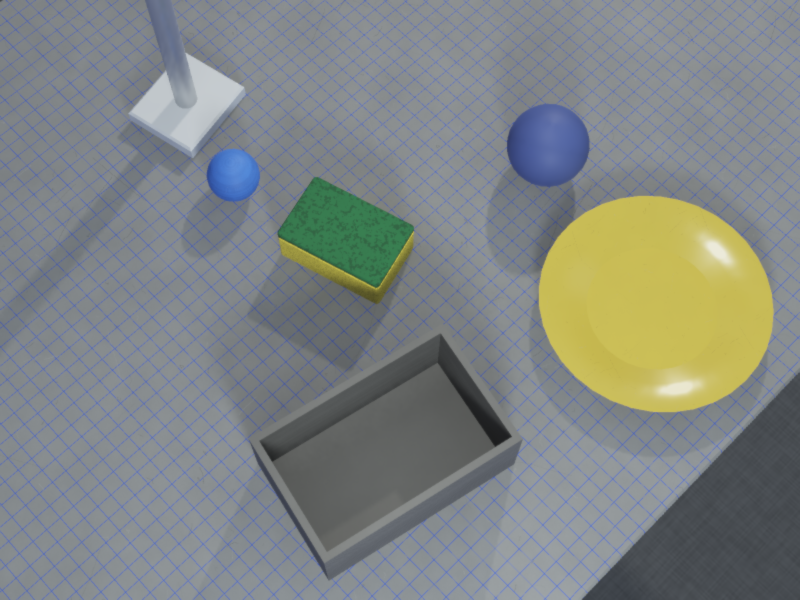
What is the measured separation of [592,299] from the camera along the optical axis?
3.257ft

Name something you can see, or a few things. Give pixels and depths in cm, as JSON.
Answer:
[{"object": "ball", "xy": [548, 145], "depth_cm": 98.0}, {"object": "plate", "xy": [656, 304], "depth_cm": 99.1}]

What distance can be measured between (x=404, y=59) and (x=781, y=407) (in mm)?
961

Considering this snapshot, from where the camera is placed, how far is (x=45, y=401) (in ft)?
3.155

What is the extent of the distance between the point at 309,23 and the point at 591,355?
0.387 metres

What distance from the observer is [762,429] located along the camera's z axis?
1.777 meters

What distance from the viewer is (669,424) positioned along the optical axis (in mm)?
958

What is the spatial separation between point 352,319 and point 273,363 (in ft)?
0.234

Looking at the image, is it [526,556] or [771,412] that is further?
[771,412]

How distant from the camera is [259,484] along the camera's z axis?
93.8cm

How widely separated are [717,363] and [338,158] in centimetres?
34.9

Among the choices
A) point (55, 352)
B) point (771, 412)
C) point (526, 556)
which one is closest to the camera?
point (526, 556)

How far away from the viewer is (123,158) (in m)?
1.043

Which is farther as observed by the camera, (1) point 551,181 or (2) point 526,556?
(1) point 551,181

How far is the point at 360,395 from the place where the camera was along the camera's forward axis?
0.929 m

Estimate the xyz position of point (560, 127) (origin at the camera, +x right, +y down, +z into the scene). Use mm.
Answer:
(126, -135, 982)

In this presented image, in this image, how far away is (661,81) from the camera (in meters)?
1.076

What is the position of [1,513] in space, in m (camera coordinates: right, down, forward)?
(-0.295, 0.158, 0.928)
